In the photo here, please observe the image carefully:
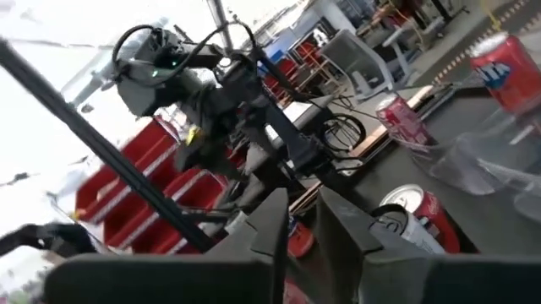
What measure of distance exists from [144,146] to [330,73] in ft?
12.664

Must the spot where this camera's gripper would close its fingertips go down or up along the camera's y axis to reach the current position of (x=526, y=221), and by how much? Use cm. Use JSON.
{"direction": "down", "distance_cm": 6.1}

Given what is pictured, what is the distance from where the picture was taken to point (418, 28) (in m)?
4.003

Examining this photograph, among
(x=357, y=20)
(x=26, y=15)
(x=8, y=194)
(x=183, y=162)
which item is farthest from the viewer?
(x=357, y=20)

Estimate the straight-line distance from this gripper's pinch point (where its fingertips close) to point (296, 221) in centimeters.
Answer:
51.3

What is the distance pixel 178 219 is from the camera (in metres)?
0.687

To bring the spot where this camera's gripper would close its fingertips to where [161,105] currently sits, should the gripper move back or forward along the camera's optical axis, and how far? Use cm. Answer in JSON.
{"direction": "forward", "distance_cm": 26.3}

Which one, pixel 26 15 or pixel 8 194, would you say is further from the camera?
pixel 8 194

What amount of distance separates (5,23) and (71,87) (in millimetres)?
674

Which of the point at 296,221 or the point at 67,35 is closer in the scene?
the point at 296,221

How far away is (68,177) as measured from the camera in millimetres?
2847

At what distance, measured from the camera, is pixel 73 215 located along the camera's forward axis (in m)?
2.538

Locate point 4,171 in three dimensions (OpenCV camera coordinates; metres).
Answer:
(-2.649, 0.177, 2.674)

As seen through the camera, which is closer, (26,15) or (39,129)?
(26,15)

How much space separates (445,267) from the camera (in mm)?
40

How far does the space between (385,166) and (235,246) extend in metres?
0.651

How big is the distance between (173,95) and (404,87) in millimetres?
2516

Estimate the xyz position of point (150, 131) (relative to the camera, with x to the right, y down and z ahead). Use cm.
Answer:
(-111.8, -20.4, 248.5)

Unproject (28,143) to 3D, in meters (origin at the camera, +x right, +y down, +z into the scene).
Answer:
(-2.492, -0.108, 2.753)

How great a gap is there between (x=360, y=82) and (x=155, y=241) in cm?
250.5

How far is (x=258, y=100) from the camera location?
45.1cm

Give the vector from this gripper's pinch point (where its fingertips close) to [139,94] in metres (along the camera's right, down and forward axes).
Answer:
(-0.188, -0.097, 0.251)

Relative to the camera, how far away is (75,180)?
2.851 meters

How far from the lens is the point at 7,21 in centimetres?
223.1

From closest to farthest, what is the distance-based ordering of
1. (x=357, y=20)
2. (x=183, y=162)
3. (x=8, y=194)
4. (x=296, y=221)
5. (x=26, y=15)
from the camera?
(x=183, y=162)
(x=296, y=221)
(x=26, y=15)
(x=8, y=194)
(x=357, y=20)

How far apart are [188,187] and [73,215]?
1130mm

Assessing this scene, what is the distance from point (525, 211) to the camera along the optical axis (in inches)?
12.82
